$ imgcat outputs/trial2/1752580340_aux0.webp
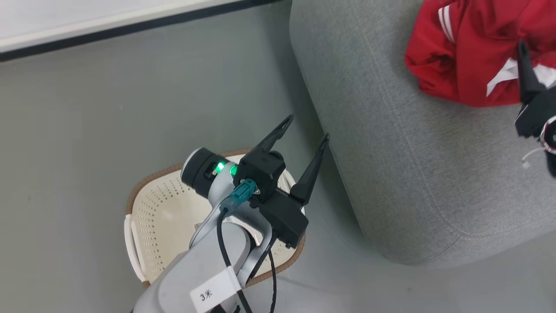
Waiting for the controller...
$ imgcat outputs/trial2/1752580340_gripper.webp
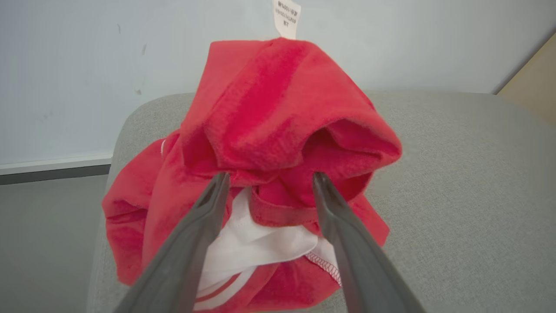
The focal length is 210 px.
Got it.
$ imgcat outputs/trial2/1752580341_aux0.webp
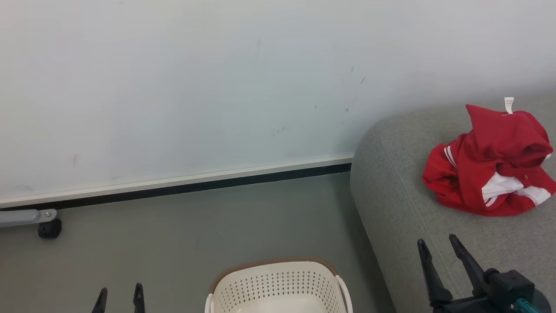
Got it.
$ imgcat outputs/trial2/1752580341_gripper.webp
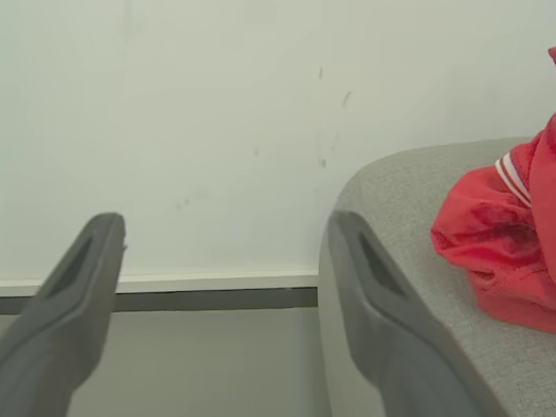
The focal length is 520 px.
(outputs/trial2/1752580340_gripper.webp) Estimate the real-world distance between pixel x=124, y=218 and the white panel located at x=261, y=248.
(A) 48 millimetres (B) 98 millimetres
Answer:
(B) 98 millimetres
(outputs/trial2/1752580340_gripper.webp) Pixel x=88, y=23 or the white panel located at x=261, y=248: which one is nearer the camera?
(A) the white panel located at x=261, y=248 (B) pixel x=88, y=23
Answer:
(A) the white panel located at x=261, y=248
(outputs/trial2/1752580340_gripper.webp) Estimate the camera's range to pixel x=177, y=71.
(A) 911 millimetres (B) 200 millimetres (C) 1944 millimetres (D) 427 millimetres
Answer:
(D) 427 millimetres
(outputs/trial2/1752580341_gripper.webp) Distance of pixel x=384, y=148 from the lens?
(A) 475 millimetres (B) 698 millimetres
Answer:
(B) 698 millimetres
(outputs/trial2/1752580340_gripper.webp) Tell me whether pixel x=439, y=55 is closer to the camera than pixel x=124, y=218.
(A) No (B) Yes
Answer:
(A) No
